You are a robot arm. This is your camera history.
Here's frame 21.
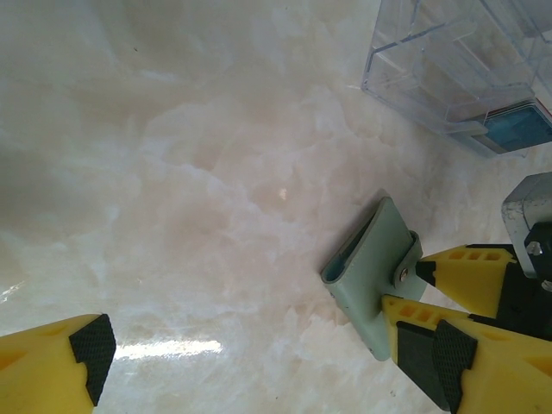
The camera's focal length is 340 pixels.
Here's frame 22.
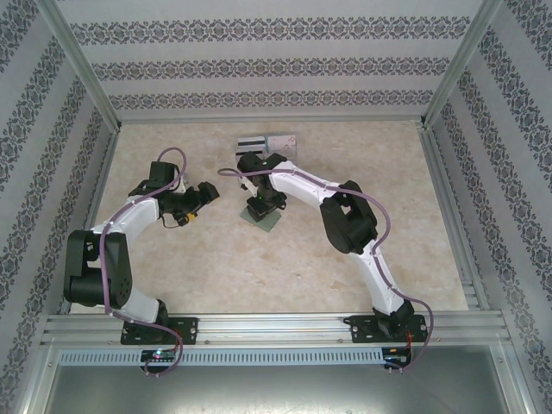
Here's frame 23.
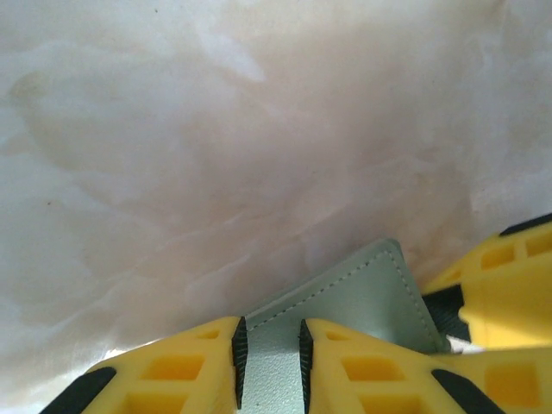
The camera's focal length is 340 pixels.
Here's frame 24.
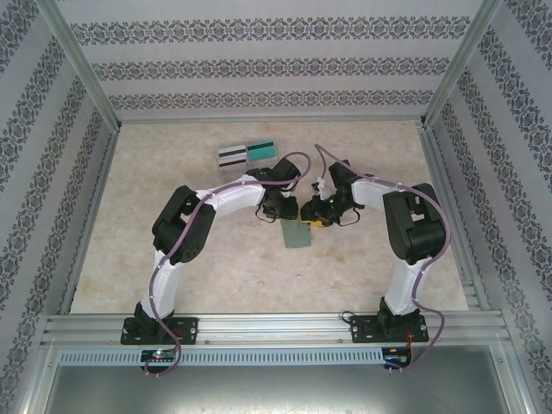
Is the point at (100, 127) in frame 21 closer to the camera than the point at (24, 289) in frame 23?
nope
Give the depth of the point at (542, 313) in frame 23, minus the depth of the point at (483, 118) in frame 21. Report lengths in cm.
-14.7 cm
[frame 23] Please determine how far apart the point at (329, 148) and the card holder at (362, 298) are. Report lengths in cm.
4.5 cm
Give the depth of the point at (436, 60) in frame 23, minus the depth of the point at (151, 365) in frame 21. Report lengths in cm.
-5.0 cm
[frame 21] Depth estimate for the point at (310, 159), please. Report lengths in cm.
18.7 cm
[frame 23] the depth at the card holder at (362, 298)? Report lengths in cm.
9.8 cm
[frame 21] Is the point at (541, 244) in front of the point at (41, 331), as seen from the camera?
nope
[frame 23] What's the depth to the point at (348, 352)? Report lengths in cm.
7.0 cm
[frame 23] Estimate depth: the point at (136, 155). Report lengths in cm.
8.5 cm
